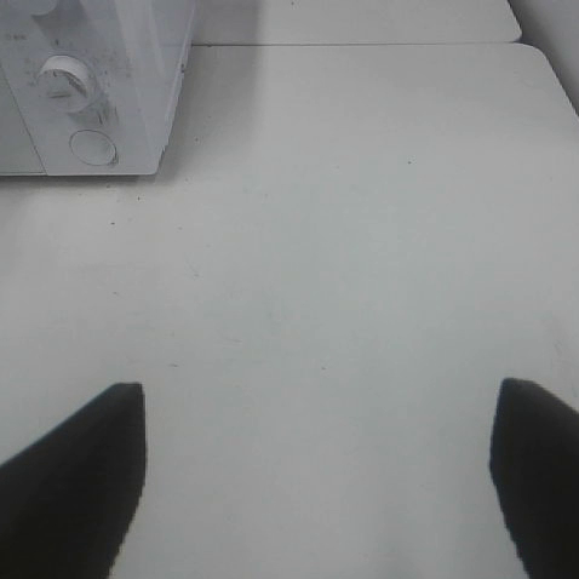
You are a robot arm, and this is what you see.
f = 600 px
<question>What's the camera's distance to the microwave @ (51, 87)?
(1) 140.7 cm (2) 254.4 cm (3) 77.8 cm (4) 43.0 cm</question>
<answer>4</answer>
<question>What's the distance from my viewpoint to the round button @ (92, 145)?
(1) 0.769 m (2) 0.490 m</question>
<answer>2</answer>
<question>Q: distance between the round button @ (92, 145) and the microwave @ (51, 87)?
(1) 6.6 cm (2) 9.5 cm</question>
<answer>1</answer>
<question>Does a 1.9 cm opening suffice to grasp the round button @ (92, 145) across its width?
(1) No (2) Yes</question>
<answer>1</answer>
